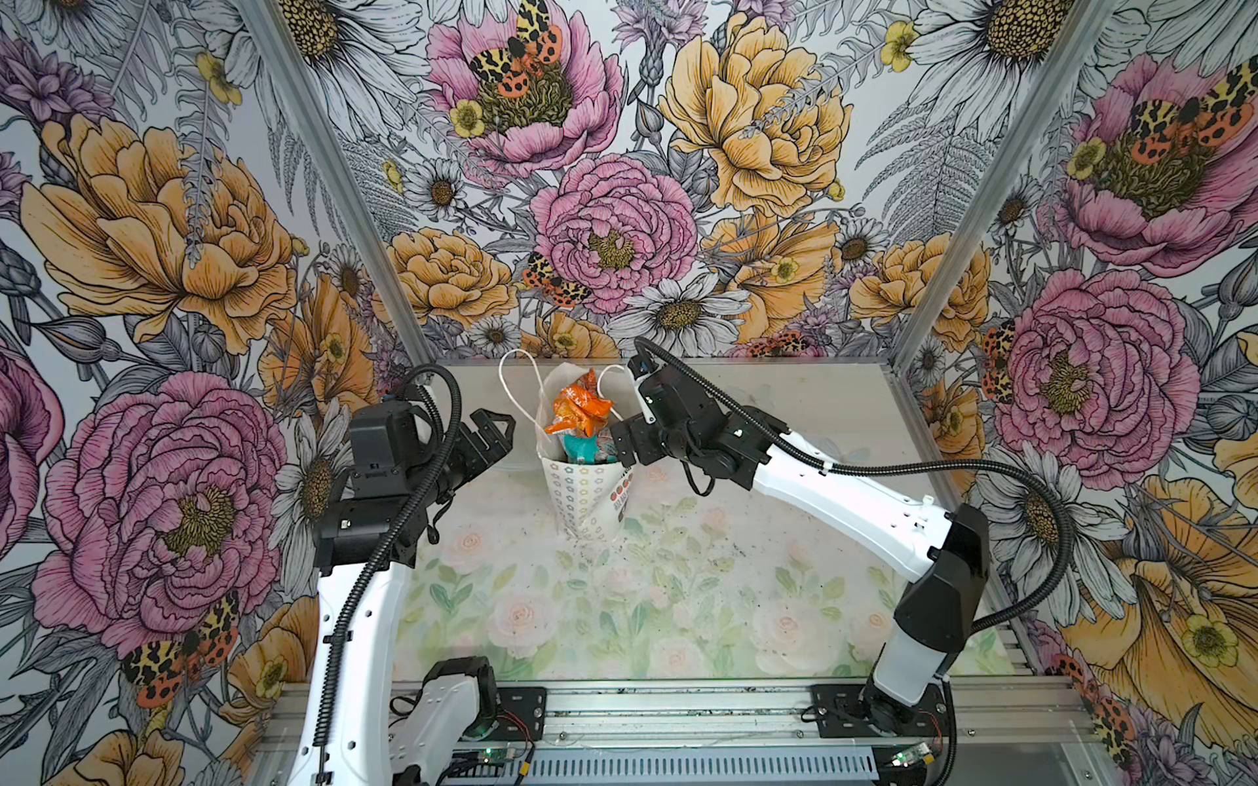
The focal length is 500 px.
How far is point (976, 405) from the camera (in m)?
1.008
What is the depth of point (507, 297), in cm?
113.0
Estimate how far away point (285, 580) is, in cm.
78.6
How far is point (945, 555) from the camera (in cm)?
44.1
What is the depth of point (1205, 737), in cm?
60.1
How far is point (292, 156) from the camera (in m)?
0.803
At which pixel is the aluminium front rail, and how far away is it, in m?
(580, 714), 0.768 m
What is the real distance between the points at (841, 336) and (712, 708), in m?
0.878
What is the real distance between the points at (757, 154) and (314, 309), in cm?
82.5
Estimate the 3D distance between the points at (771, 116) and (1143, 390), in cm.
68.4
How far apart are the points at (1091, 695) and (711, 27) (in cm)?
116.7
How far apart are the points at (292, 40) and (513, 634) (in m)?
0.991
